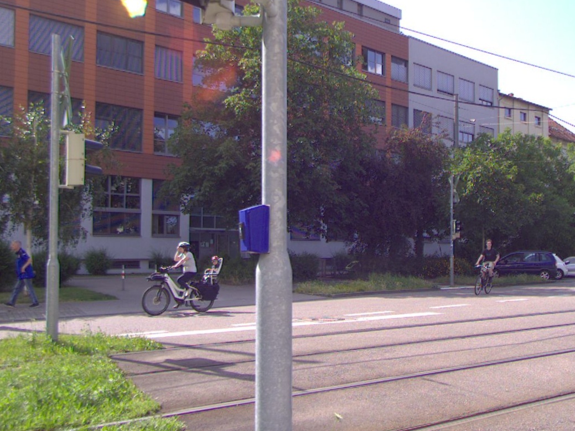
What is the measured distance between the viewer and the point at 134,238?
35288mm

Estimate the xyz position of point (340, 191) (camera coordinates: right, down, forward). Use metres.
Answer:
(2.57, -1.11, 26.21)

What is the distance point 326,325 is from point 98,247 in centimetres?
2493

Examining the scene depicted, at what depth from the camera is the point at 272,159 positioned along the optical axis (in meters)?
2.39

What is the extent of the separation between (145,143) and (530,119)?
4653cm

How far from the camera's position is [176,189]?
2631 centimetres

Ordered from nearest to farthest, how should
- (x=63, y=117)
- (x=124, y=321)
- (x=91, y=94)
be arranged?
(x=63, y=117)
(x=124, y=321)
(x=91, y=94)

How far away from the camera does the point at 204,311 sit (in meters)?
13.0

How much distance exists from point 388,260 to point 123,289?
52.1ft

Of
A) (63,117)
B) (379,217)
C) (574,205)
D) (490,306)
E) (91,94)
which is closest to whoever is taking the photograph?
(63,117)

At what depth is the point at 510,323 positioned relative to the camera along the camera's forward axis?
384 inches

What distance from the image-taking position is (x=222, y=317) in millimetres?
11511

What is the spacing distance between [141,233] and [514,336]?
3016cm

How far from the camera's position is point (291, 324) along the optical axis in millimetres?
9786

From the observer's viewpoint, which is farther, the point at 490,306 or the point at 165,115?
the point at 165,115

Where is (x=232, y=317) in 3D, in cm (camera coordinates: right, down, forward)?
(-112, 203, 1141)

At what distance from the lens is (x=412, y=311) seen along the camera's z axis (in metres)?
12.1

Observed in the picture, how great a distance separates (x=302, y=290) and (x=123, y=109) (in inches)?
847

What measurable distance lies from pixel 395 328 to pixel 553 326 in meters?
2.81

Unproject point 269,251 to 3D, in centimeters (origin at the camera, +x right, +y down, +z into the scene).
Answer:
(-7, 15, 234)

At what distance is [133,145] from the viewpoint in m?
35.6

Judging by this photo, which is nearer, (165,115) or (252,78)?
(252,78)
